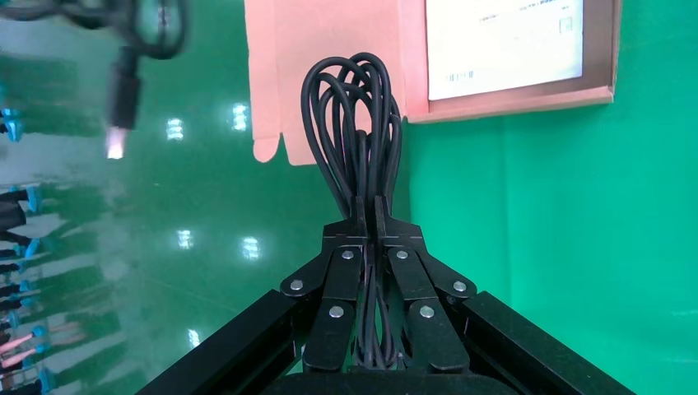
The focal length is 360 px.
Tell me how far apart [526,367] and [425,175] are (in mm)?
343

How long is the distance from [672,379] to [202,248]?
0.622m

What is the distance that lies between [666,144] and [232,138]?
1.622ft

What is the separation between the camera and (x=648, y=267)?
308mm

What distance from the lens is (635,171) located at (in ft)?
0.995

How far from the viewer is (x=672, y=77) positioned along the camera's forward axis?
0.925 feet

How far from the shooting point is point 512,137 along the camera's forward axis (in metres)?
0.356

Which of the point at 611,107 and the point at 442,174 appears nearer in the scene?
the point at 611,107

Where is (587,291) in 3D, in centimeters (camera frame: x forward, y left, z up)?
(33.7, -22.5, -8.5)

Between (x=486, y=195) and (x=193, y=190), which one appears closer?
(x=486, y=195)

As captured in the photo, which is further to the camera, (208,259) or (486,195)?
(208,259)

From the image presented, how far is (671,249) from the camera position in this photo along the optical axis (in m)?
0.297

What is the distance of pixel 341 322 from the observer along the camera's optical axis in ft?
0.297

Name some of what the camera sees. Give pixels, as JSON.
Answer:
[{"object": "data cable", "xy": [355, 123]}]

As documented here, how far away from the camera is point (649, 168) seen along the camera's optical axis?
298 mm

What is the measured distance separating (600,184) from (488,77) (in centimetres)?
14.3

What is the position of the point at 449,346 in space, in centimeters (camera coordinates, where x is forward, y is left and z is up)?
(8.2, -2.3, -3.3)

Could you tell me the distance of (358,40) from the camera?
387 millimetres
